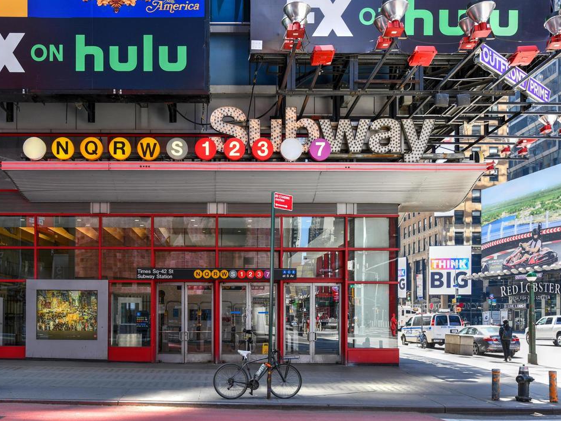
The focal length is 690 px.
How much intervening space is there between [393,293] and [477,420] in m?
8.68

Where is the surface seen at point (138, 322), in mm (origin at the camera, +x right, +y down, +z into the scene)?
(-4460, 3535, 21405)

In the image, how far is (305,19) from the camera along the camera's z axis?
1713cm

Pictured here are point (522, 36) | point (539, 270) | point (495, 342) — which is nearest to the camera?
point (522, 36)

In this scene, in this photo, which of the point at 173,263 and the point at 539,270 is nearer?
the point at 173,263

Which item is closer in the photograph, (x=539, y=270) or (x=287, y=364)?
(x=287, y=364)

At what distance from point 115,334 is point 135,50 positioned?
8.72 meters

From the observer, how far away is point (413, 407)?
14.2 meters

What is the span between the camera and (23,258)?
21449 mm

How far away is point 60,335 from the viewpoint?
21143mm

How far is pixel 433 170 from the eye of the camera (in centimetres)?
2003

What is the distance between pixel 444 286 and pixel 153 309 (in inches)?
750

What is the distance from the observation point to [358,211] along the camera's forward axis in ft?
72.3

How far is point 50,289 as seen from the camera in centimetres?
2122

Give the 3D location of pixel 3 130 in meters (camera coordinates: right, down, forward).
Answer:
(-8.68, -2.52, 21.32)

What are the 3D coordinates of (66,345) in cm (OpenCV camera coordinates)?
(-668, 420, 2107)

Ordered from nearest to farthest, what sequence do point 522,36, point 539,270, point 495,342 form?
point 522,36
point 495,342
point 539,270

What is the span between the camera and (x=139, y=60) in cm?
1896

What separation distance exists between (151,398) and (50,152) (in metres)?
9.98

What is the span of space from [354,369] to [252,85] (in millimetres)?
9187

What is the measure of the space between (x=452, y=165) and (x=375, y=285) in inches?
177

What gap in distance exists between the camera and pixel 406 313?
254ft
